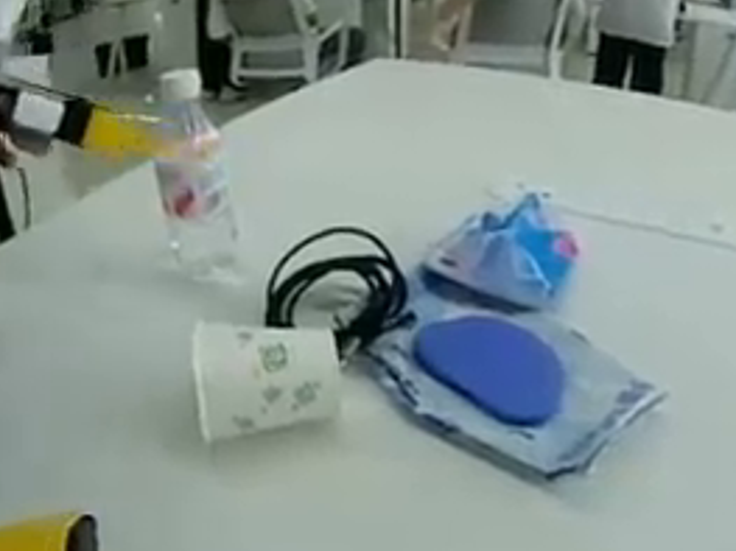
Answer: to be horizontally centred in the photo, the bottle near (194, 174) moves right.
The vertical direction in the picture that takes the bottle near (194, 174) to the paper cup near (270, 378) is down.
